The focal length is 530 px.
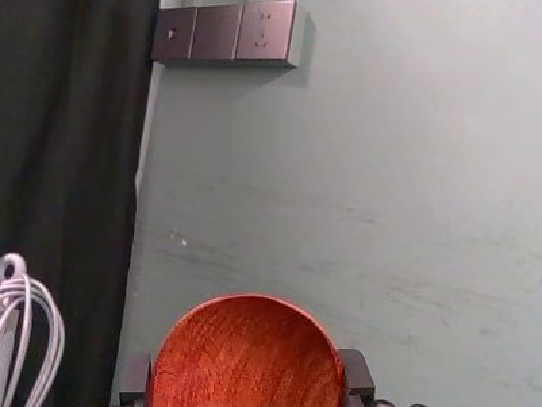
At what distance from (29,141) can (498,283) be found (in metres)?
0.68

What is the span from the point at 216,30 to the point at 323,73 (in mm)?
178

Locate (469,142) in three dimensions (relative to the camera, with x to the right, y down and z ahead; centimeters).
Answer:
(23.4, -7.3, 65.8)

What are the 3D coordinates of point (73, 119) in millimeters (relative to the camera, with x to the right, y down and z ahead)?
(-321, -136, 832)

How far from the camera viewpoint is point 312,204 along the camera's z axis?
756mm

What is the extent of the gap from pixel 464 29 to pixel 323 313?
1.324ft

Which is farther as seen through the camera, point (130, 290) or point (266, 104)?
point (130, 290)

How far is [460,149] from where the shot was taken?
2.179 ft

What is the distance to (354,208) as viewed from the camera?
0.72m

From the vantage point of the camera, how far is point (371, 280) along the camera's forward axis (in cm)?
71.2

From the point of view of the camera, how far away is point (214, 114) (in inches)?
33.24

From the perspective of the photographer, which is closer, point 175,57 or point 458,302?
point 458,302

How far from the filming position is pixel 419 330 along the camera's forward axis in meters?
0.68

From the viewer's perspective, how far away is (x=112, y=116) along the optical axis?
2.833 ft

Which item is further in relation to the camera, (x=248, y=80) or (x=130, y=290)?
(x=130, y=290)

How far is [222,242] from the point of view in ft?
2.72

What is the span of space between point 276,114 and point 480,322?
381mm

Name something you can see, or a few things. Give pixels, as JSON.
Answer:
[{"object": "bowl", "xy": [242, 384]}]
